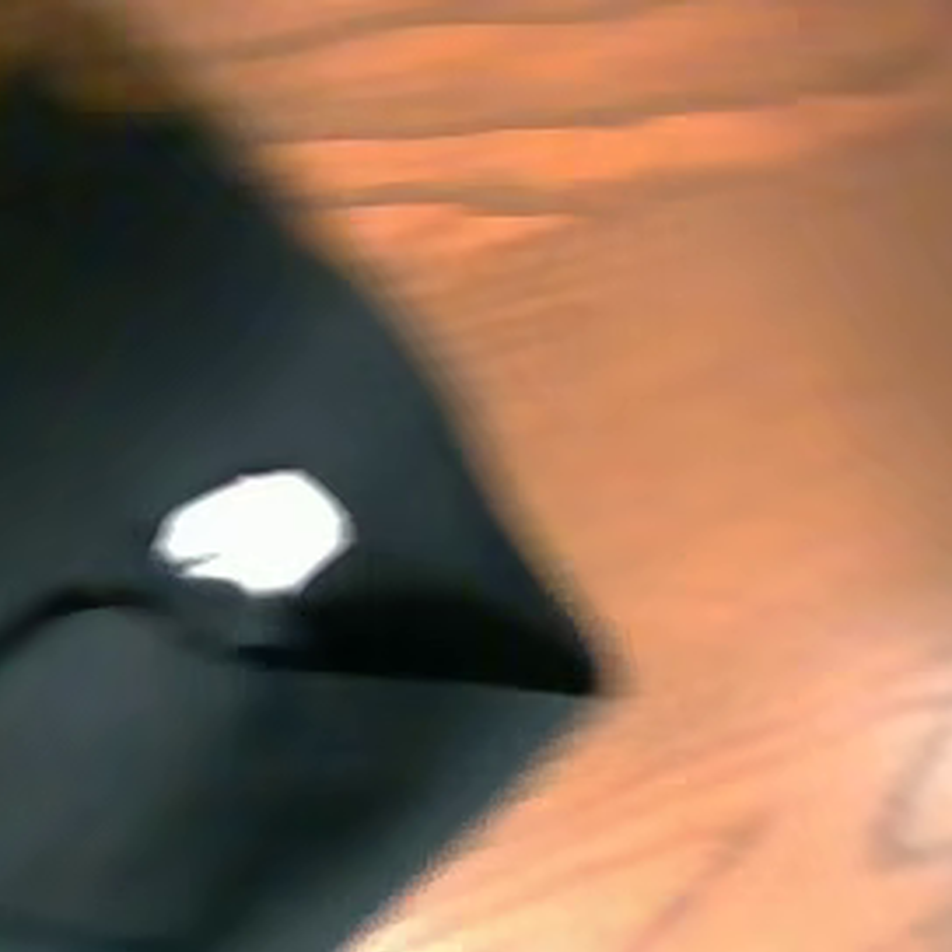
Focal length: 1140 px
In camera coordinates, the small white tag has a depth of 0.262 meters.
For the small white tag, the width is 0.026 meters.
